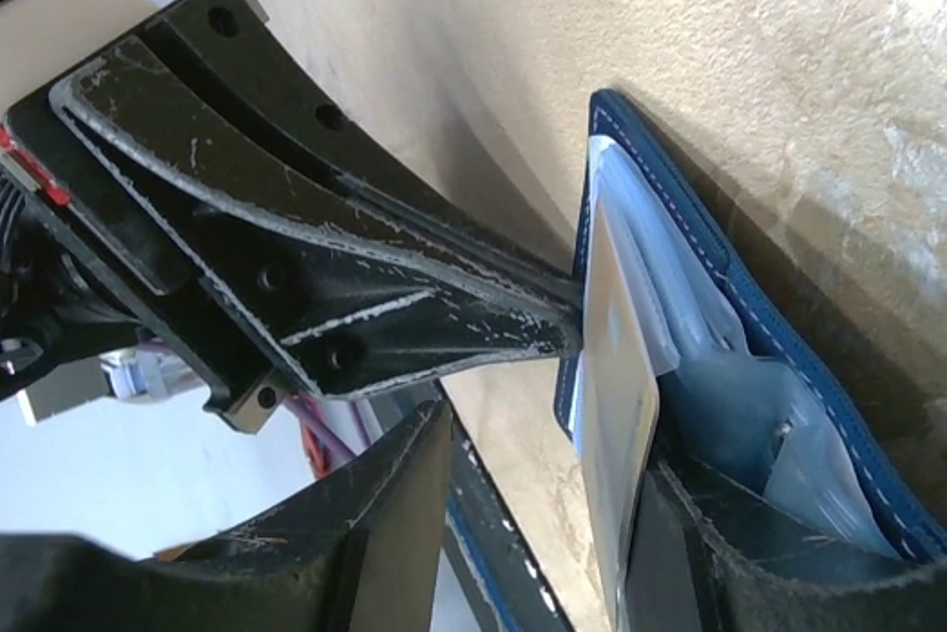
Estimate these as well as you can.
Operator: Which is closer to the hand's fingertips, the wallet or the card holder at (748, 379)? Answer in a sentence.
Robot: Relative to the fingertips, the closer of the wallet and the card holder at (748, 379) is the card holder.
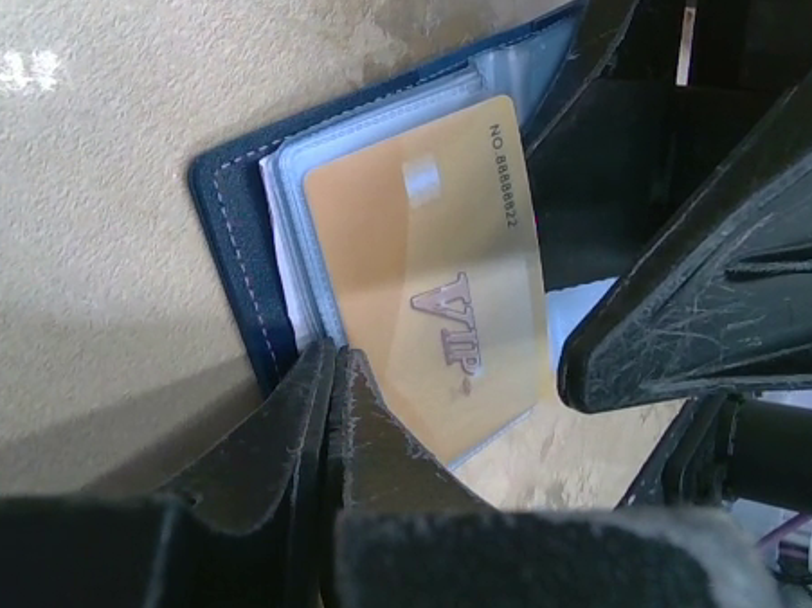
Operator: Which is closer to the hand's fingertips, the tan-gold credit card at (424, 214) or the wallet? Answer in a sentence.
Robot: Relative to the fingertips, the closer of the tan-gold credit card and the wallet is the tan-gold credit card.
